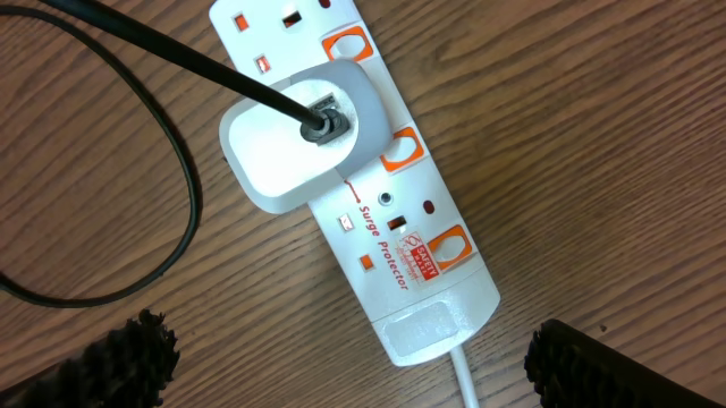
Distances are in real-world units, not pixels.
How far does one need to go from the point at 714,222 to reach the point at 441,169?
5.69 inches

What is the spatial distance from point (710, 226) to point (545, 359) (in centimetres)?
17.4

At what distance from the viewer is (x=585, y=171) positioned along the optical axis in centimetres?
19.3

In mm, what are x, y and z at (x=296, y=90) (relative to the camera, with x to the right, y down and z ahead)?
(-25, -45, 148)

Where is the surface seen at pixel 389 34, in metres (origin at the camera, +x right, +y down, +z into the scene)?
(0.016, -0.089, 0.193)

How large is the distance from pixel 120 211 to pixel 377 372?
0.179 m

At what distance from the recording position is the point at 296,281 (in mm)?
213

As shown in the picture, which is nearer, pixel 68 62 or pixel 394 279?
pixel 394 279

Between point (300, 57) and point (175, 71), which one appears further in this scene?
point (175, 71)

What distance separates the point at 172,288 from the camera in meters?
0.220

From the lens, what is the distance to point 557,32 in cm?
18.7

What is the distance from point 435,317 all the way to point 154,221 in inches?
6.61

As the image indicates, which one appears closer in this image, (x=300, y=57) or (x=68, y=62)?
(x=300, y=57)

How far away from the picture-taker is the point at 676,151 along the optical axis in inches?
7.43

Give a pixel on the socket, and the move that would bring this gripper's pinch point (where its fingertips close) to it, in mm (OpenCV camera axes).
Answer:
(396, 245), offset (18, -14, 84)

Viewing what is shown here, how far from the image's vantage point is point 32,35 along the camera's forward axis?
0.208 meters

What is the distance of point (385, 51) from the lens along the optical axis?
0.638 feet

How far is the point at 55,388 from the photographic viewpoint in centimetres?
6.1
